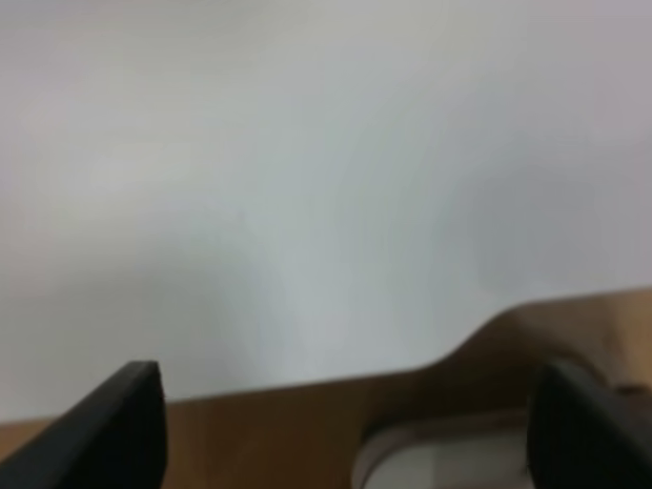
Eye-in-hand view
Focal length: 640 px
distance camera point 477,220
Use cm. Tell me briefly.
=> The depth is 30.6 centimeters.
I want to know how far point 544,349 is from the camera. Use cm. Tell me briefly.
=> 30.7 centimeters, roughly.
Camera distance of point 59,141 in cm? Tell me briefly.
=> About 30.2 centimeters.
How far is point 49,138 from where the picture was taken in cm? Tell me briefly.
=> About 30.2 centimeters.
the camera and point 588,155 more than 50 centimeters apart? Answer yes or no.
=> No.
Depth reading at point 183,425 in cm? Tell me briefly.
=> 30.0 centimeters, roughly.
